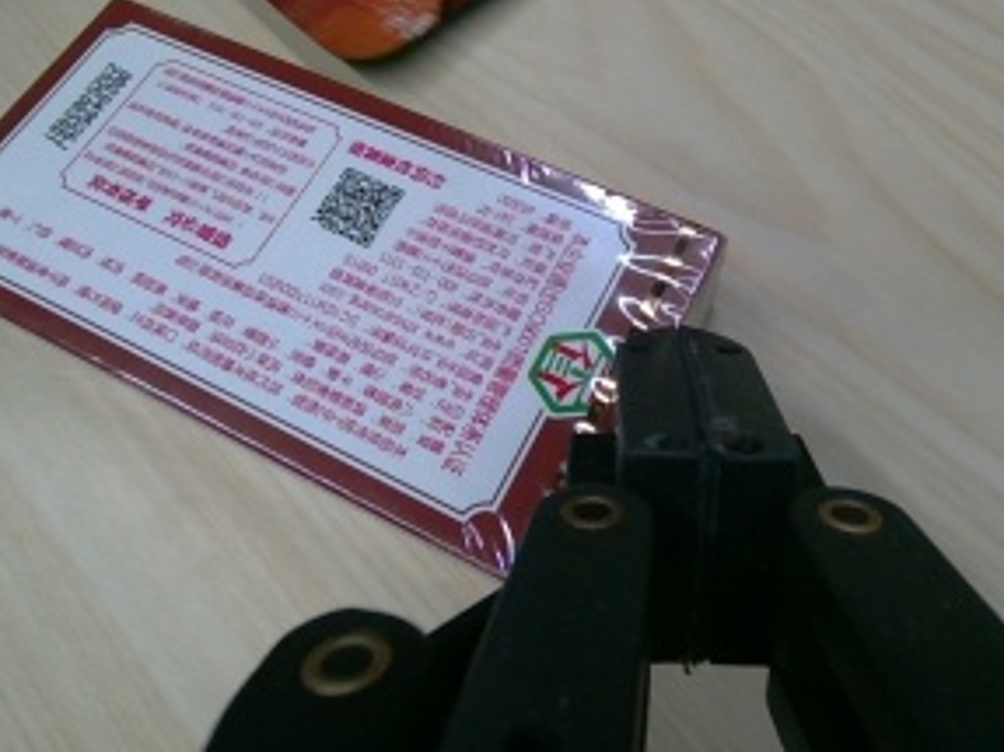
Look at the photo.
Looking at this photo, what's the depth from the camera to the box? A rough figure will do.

14 cm

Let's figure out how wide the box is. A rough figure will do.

7 cm

